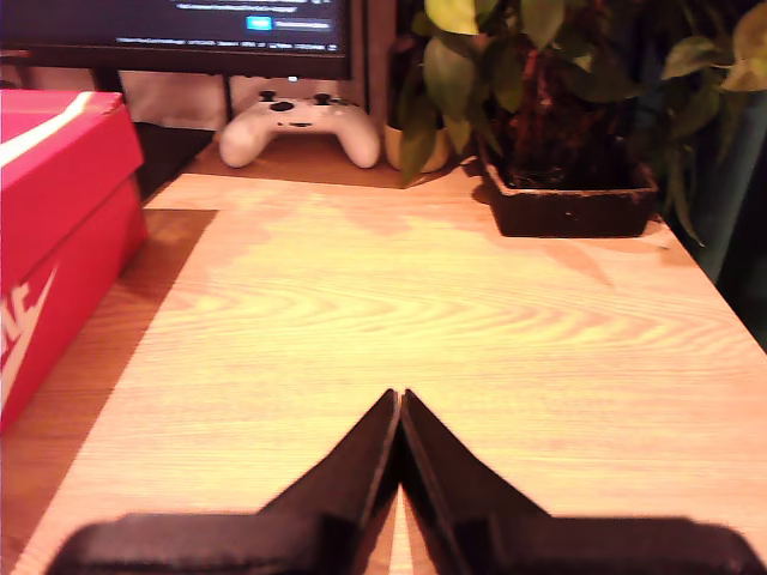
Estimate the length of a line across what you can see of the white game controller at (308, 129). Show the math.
Actual size ≈ 14.8 cm
Edge pixels: (224, 129), (374, 129)
Apparent size = 374 − 224 = 150 px
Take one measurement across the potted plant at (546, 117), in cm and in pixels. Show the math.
Actual size ≈ 25.4 cm
Edge pixels: (400, 117), (732, 117)
Apparent size = 732 − 400 = 332 px
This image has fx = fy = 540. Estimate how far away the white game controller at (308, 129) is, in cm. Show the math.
Depth = focal length × actual size ÷ apparent size = 540 × 14.8 ÷ 150 = 53.3 cm
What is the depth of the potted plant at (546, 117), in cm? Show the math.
Depth = focal length × actual size ÷ apparent size = 540 × 25.4 ÷ 332 = 41.3 cm
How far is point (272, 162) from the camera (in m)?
0.565
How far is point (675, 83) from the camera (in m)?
0.376
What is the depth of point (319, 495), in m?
0.084
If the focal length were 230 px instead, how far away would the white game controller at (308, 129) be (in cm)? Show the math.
Depth = focal length × actual size ÷ apparent size = 230 × 14.8 ÷ 150 = 22.7 cm
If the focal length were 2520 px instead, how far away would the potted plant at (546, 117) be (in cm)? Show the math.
Depth = focal length × actual size ÷ apparent size = 2520 × 25.4 ÷ 332 = 192.8 cm
